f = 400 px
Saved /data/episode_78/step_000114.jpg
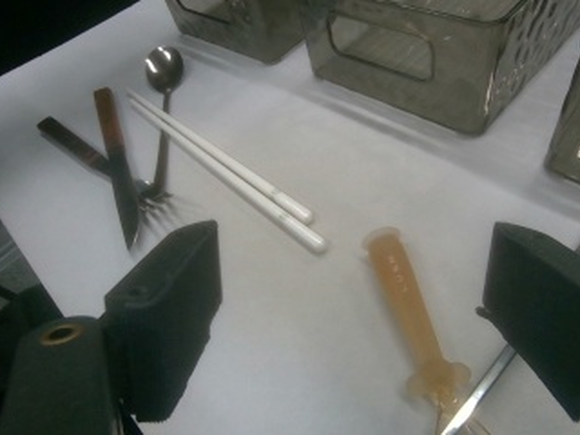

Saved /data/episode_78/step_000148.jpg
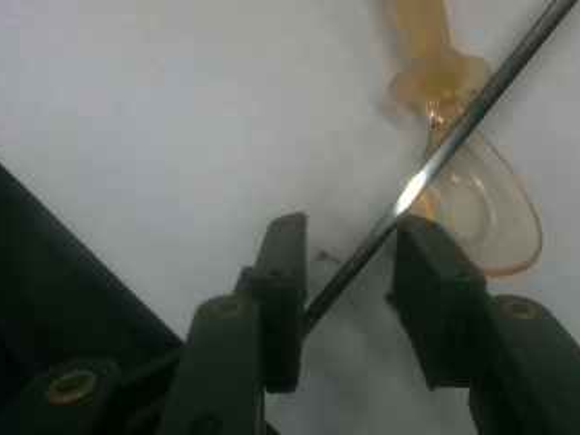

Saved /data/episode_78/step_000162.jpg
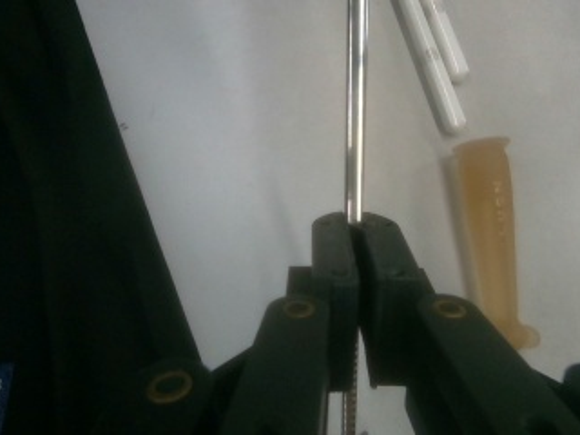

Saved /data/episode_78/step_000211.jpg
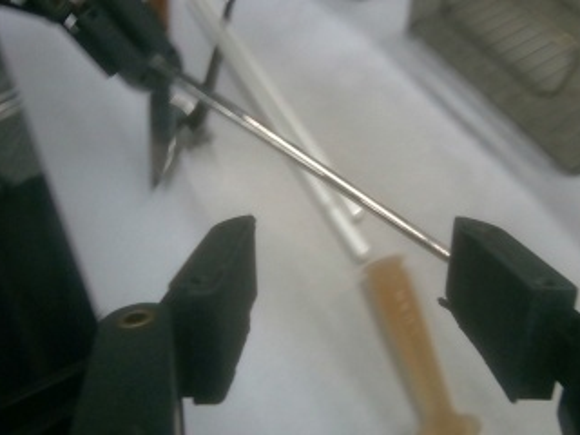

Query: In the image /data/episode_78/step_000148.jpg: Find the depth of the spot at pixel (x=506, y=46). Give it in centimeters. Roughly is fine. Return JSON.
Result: {"estimate_cm": 11}
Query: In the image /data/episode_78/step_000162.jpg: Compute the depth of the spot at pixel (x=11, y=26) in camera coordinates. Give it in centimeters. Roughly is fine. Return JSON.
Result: {"estimate_cm": 17}
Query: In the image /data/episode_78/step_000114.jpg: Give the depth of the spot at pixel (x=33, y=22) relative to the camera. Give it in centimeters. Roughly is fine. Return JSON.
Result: {"estimate_cm": 104}
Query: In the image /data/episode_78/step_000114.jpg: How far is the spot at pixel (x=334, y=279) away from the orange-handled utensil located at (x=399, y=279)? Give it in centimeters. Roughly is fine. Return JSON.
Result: {"estimate_cm": 4}
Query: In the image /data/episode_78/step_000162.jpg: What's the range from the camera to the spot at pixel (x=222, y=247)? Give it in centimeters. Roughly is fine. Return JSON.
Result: {"estimate_cm": 15}
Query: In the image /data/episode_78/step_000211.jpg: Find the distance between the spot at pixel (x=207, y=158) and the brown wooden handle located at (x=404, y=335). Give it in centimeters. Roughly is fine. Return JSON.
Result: {"estimate_cm": 15}
